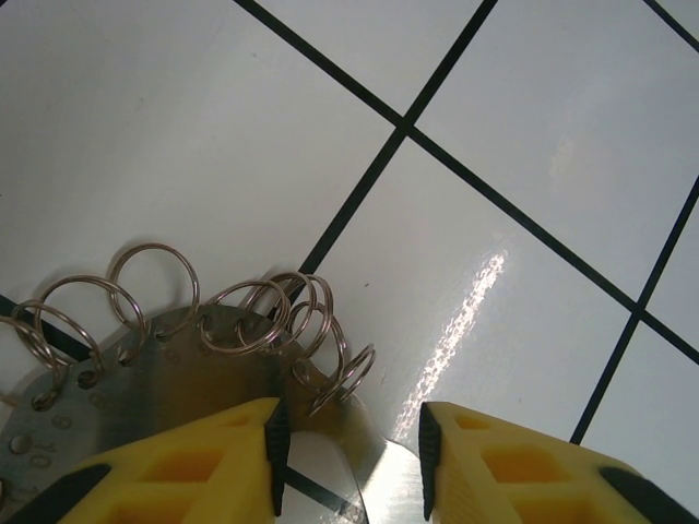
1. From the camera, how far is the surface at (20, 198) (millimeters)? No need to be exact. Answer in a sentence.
In this image, the depth of the surface at (20, 198) is roughly 103 mm.
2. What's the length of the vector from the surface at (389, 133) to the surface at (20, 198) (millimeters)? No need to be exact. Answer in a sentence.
The surface at (20, 198) lies at a distance from the surface at (389, 133) of about 97 mm.
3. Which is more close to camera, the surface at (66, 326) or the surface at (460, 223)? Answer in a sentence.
Of the surface at (66, 326) and the surface at (460, 223), the lower depth value goes to the surface at (66, 326).
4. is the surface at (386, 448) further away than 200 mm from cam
nope
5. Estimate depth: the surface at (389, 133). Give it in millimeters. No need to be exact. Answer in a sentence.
In camera coordinates, the surface at (389, 133) has a depth of 127 mm.
